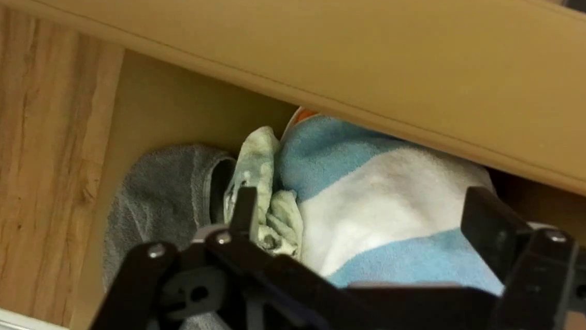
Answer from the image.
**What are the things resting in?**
They are in what looks like a tan box or drawer, with a wood-grain surface beside it.

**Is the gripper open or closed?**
The gripper is open, with its two black fingers spread apart.

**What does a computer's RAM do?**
Temporarily holds data in use

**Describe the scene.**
A black gripper is positioned over a tan box-like compartment holding several pieces of fabric. There is a dark grey cloth, a pale green patterned cloth, and a blue and white striped one. A wood-grain surface shows at the left.

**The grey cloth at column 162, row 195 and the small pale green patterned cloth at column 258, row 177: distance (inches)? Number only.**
5

